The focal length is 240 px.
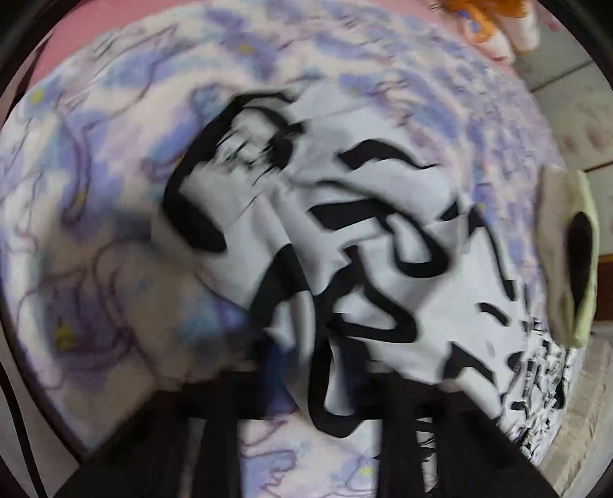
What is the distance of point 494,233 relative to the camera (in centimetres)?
18.1

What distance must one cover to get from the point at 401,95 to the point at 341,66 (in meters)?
0.057

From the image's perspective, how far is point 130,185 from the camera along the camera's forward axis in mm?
91

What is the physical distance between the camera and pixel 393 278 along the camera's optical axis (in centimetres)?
12.1

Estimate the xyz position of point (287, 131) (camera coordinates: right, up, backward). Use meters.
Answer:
(-0.010, 0.062, -0.116)

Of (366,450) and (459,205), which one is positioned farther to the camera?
(459,205)

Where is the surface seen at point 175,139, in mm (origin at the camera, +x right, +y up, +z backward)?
(-67, 57, -102)

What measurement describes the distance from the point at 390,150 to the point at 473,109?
225 mm

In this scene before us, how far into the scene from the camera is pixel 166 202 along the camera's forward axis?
9.3 cm

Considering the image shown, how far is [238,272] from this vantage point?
0.310 ft

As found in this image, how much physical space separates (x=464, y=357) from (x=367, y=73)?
231 mm

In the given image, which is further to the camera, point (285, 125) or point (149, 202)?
point (285, 125)

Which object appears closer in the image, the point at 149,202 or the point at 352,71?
the point at 149,202

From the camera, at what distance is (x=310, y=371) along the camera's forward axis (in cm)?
8.9

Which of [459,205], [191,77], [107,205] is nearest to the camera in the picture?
[107,205]

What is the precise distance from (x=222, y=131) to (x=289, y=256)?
0.072m

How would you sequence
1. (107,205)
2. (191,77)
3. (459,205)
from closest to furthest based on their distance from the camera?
(107,205)
(191,77)
(459,205)

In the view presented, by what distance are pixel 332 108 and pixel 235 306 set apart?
0.125 metres

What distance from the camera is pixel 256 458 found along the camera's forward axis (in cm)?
8.8

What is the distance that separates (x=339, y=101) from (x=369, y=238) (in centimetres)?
9.3

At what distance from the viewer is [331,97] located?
0.441 ft

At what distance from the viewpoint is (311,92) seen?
0.131m

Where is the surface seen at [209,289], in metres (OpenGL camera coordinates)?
(-0.042, -0.017, -0.098)
